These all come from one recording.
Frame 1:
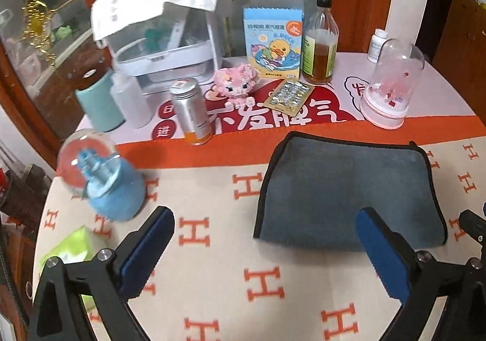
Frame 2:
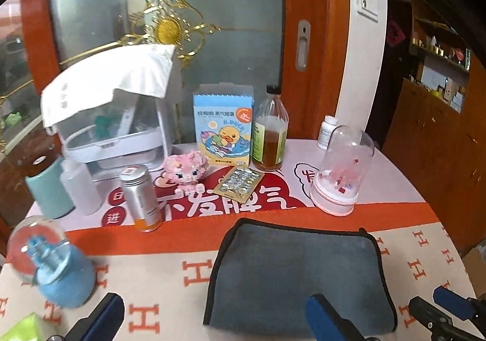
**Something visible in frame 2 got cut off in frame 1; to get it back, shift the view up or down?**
up

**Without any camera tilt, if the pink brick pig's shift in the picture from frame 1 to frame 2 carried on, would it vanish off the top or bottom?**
bottom

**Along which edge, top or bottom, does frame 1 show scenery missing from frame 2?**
bottom

